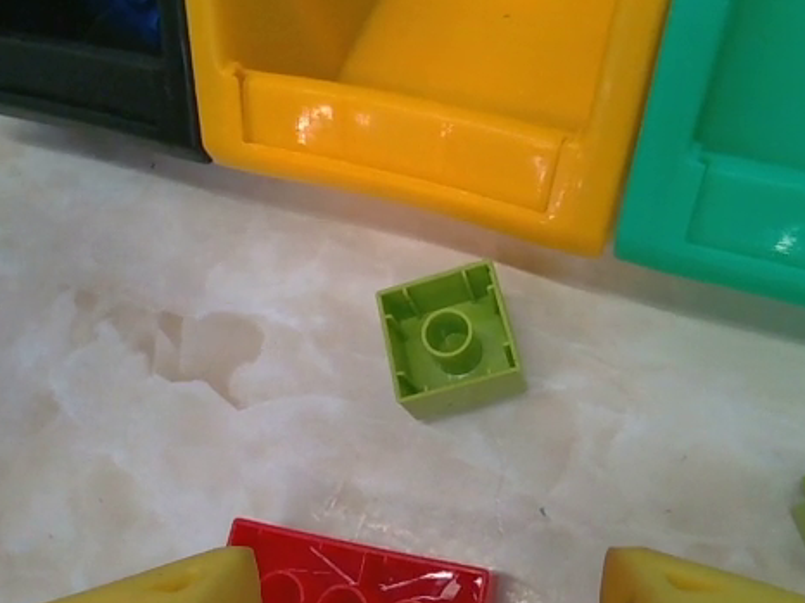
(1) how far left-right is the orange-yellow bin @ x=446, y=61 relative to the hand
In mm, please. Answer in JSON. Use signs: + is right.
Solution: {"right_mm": 7}
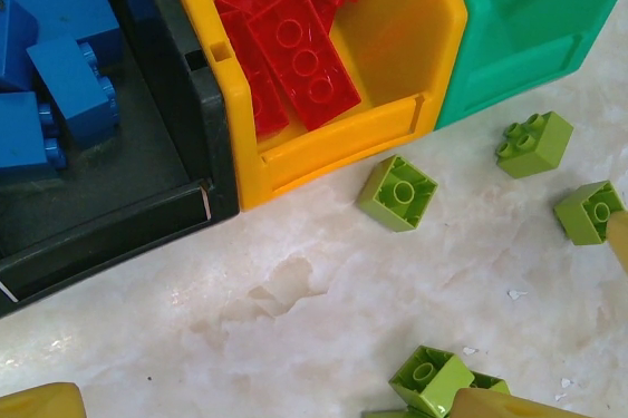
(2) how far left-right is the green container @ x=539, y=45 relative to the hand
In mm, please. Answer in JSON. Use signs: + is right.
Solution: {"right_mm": 159}
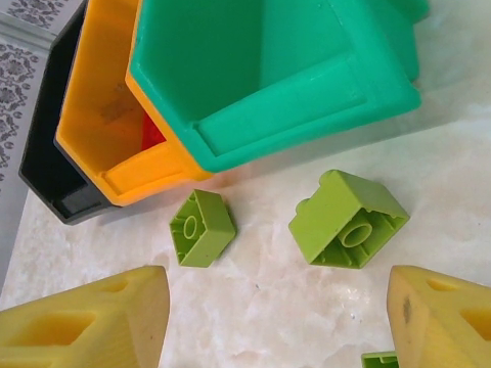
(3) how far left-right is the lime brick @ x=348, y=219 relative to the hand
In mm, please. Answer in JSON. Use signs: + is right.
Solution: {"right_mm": 24}
